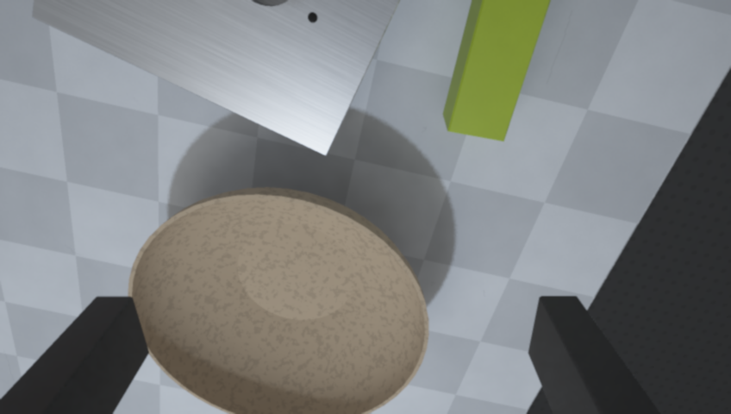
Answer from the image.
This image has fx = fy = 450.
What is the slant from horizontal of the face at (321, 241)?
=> 0 deg
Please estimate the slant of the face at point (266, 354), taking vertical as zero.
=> 50 deg
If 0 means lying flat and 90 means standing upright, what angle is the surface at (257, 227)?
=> 30 deg
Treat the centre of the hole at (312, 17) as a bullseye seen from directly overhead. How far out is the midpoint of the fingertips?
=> 6.8 centimeters
